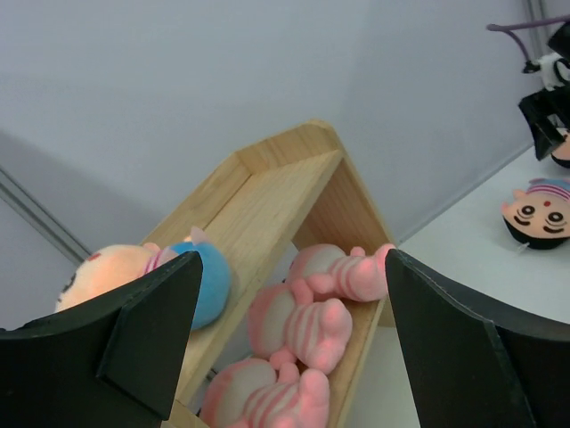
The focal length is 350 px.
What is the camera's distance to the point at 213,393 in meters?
0.434

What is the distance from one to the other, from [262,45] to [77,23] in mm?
339

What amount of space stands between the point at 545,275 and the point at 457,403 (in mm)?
714

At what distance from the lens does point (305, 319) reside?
479 mm

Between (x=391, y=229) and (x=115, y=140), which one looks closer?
(x=115, y=140)

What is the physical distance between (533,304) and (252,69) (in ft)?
2.295

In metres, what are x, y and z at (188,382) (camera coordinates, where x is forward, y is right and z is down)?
(0.279, -0.082, 0.135)

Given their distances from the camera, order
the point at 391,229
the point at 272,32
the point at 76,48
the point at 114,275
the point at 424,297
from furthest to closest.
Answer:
the point at 391,229, the point at 272,32, the point at 76,48, the point at 114,275, the point at 424,297

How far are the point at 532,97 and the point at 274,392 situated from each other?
639mm

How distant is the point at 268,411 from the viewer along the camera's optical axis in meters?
0.386

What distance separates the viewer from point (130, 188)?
723 mm

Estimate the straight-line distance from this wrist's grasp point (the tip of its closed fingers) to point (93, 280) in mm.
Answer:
235

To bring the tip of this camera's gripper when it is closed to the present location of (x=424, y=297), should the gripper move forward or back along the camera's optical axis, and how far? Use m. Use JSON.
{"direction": "back", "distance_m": 0.046}

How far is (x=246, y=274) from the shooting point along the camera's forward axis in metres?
0.361

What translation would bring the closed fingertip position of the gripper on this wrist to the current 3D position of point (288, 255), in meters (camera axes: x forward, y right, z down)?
(0.729, -0.004, 0.084)

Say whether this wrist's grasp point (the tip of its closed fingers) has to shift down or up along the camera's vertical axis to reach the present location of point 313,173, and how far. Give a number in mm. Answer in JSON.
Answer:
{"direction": "up", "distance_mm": 75}

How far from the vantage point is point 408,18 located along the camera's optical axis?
2.573ft

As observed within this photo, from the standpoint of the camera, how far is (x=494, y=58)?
2.883 feet

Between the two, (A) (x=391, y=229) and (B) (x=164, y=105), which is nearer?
(B) (x=164, y=105)

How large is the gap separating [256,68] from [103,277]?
56.2cm

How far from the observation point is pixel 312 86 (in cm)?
76.9

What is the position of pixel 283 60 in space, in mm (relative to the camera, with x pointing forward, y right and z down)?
(735, -12, -327)

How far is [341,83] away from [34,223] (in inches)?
27.33

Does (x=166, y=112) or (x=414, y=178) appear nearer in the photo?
(x=166, y=112)

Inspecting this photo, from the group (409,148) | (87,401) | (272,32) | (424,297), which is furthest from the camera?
(409,148)

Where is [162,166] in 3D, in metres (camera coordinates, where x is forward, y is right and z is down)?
(0.728, -0.266, -0.101)

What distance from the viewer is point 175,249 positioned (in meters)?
0.311
